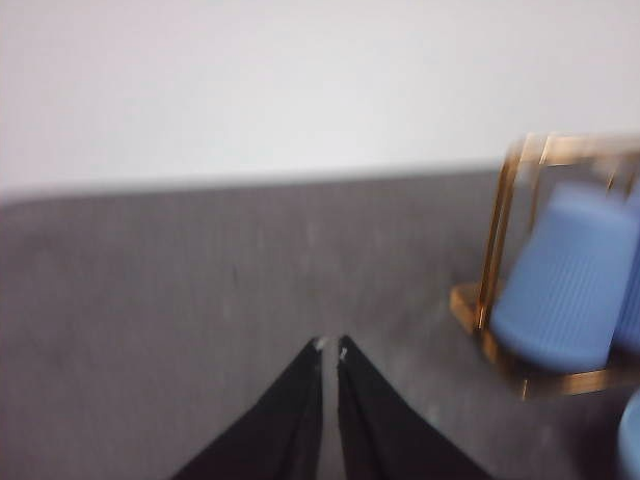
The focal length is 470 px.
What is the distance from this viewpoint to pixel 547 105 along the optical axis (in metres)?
0.756

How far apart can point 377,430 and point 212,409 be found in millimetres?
297

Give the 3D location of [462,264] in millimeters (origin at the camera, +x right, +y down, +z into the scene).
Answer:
(157, 27, 517)

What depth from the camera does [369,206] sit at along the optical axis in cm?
65.1

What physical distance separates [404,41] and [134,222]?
17.65 inches

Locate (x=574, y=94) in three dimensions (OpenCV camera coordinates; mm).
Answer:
(409, -235, 755)

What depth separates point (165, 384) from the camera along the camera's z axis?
36.9cm

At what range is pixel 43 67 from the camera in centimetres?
62.1

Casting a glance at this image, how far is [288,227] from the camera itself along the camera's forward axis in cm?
59.9

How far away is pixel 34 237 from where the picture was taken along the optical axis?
0.580 metres

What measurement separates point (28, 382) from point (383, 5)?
1.970 ft

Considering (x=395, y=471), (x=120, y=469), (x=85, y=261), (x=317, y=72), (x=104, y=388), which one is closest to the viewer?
(x=395, y=471)

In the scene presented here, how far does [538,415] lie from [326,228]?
1.081ft

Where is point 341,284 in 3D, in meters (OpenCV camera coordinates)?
(0.022, 0.046, 0.484)

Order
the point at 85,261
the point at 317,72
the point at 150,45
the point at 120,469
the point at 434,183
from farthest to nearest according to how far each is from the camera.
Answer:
the point at 434,183 > the point at 317,72 > the point at 150,45 > the point at 85,261 > the point at 120,469

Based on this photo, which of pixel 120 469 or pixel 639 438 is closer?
pixel 639 438

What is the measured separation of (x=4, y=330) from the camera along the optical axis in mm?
428

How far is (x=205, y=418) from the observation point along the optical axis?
1.115ft

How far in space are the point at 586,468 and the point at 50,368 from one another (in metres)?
0.398

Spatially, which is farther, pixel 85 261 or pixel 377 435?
pixel 85 261

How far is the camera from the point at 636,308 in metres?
0.327

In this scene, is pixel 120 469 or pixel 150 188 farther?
pixel 150 188

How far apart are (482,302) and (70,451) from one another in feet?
1.064
